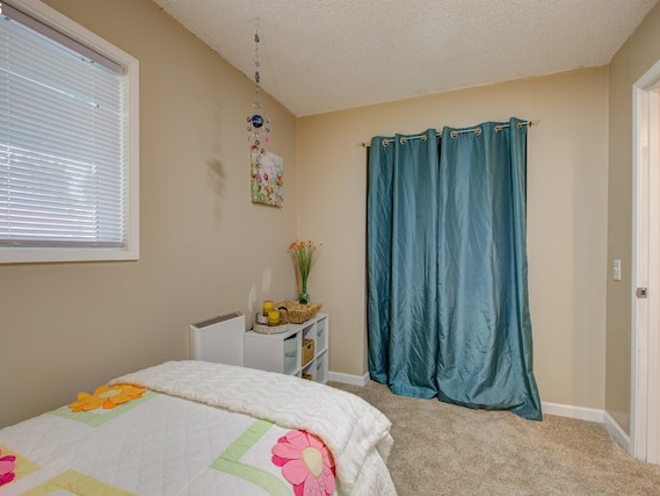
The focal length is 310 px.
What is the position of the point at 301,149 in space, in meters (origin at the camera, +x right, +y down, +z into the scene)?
(-0.28, -0.94, 2.97)

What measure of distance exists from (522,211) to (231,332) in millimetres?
2145

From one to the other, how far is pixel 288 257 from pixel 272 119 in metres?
1.18

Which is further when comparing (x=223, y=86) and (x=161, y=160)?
(x=223, y=86)

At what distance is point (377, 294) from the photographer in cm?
265

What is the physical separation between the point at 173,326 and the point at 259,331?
2.05 feet

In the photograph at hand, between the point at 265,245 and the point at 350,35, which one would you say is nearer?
the point at 350,35

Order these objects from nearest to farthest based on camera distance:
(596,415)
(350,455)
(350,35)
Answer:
(350,455)
(350,35)
(596,415)

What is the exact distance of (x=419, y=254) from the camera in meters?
2.53

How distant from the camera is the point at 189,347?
1752 mm

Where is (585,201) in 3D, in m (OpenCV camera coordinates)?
(1.75, -0.32, 2.21)

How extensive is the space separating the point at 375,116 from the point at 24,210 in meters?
2.44

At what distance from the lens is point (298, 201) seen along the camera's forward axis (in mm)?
2966

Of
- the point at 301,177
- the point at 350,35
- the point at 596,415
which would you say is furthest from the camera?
the point at 301,177

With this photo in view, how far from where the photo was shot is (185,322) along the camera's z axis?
5.66 feet

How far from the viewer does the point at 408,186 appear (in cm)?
255

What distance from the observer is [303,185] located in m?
2.96

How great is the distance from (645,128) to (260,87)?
242 cm

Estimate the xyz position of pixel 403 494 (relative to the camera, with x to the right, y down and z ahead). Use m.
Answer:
(0.34, 1.16, 1.49)

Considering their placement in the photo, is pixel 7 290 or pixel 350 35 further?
pixel 350 35

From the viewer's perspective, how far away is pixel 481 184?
92.0 inches

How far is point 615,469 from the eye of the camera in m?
1.69

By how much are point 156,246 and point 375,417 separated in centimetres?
130
